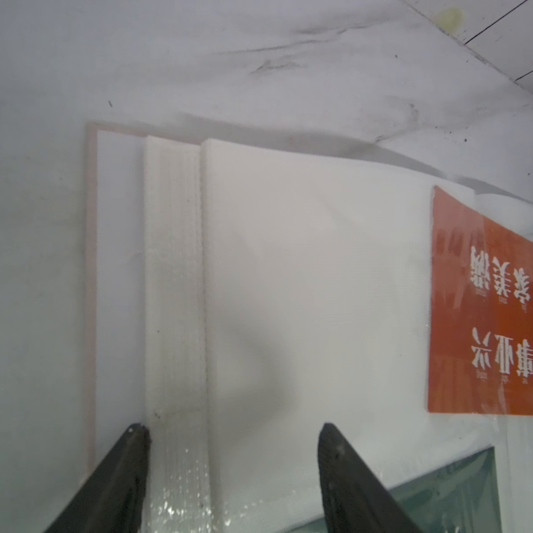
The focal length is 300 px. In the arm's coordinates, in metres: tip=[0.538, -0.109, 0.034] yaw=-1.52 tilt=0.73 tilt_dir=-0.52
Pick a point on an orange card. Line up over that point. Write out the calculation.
Orange card: at (496, 352)
Going straight down, the gripper lands at: (213, 426)
Gap right in the picture ≈ 0.164 m
Gap up in the picture ≈ 0.016 m
Picture right, in the arm's axes = (cos(yaw), sin(yaw)) = (cos(-1.52), sin(-1.52)) = (0.051, -0.999)
Picture up, in the arm's axes = (-sin(yaw), cos(yaw)) = (0.999, 0.051)
Move = gap right · picture right + gap up · picture up = 0.164 · (0.051, -0.999) + 0.016 · (0.999, 0.051) = (0.024, -0.163) m
Target = tip + move = (0.538, -0.109) + (0.024, -0.163) = (0.562, -0.272) m
Distance to move = √(0.024² + (-0.163)²) = 0.165 m
Lined up before moving (within 0.02 m)? 0.165 ≥ 0.02, so no
